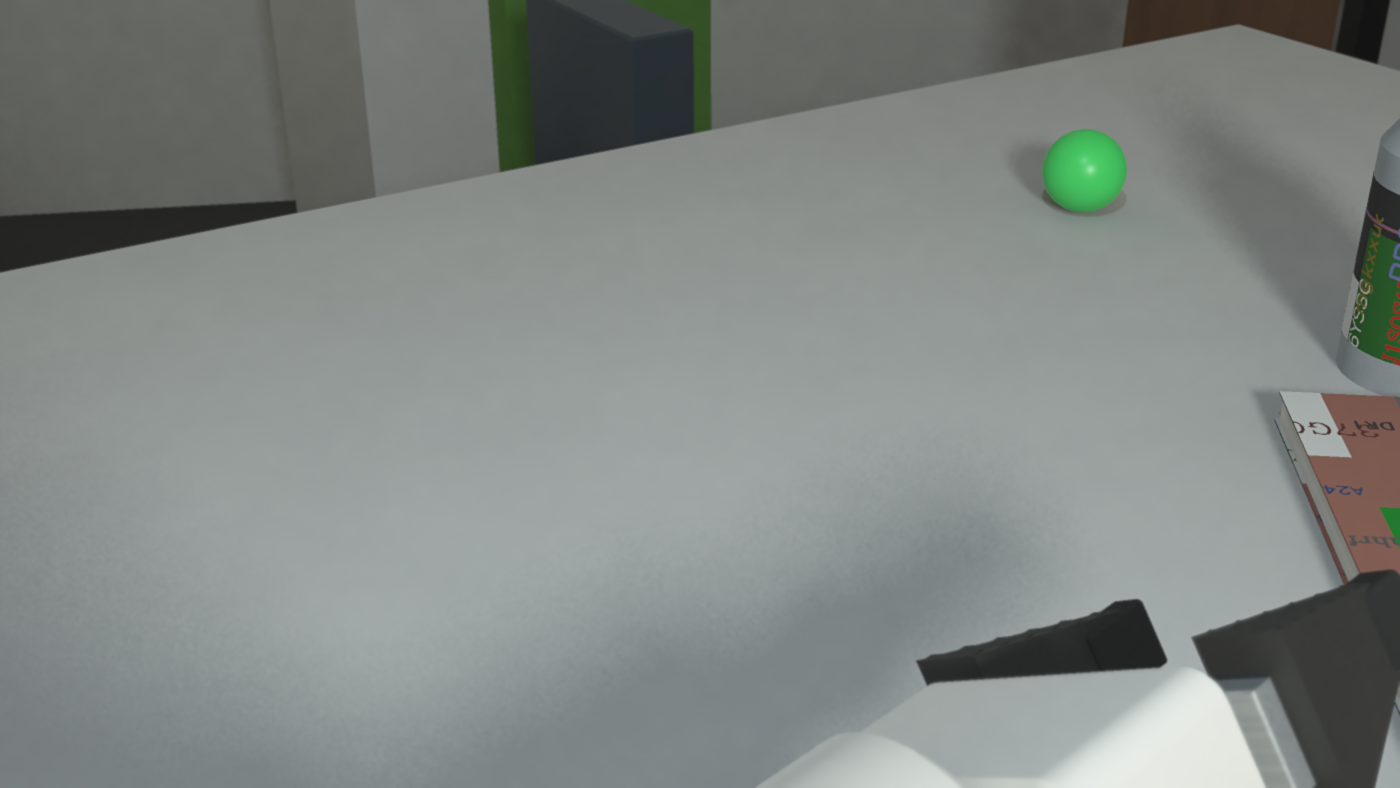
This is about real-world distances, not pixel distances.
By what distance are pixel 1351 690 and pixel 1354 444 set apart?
31.7 cm

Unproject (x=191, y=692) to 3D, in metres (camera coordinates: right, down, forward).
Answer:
(-0.155, 0.091, 0.484)

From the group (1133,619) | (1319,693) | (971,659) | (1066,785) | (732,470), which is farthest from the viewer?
(732,470)

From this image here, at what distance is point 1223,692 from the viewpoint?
0.951 ft

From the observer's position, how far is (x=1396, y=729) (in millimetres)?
466

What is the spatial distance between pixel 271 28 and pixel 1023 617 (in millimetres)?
2949

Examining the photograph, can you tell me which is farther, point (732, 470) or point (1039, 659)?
point (732, 470)

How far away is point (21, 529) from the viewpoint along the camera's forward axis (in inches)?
22.24

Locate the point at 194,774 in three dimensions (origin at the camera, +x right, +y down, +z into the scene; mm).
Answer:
(-144, 108, 451)

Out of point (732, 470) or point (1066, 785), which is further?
point (732, 470)

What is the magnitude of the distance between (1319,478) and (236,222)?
2948 mm

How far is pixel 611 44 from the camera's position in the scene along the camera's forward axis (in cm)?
215.9

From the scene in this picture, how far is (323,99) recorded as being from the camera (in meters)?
2.17

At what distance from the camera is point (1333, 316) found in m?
0.72

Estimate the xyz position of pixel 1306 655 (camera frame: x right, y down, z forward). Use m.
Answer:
(0.110, 0.047, 0.286)

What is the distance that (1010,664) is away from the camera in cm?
35.5

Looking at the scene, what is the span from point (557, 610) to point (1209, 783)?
0.28 meters

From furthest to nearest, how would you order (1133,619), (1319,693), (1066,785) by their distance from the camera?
(1133,619) > (1319,693) > (1066,785)

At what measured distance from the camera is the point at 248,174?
10.877 ft

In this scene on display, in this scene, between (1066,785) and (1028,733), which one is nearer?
(1066,785)

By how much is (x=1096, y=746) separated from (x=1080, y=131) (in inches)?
23.23

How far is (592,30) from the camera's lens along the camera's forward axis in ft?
7.21
